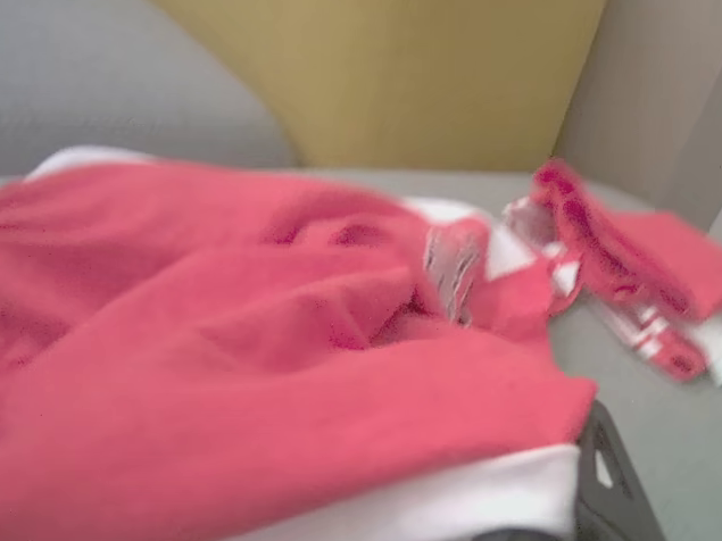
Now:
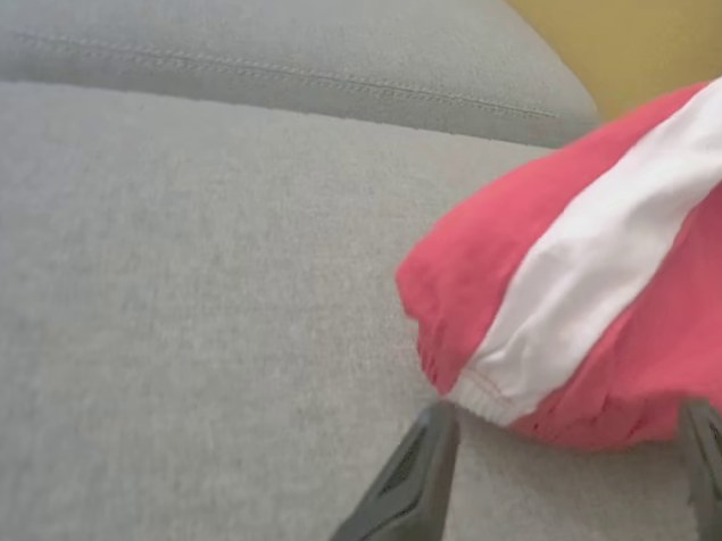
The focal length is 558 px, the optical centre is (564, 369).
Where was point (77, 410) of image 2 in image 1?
out of view
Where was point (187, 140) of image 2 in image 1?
out of view
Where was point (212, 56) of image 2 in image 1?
out of view
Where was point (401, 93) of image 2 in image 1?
out of view
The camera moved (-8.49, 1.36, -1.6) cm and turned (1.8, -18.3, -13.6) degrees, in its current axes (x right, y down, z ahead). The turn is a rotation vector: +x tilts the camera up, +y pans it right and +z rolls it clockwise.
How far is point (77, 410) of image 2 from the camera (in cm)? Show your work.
Match in image 1: out of view, so can't triangulate
Estimated depth ≈ 13.6 cm
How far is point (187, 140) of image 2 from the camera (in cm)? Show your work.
Match in image 1: out of view, so can't triangulate
Estimated depth ≈ 24.0 cm
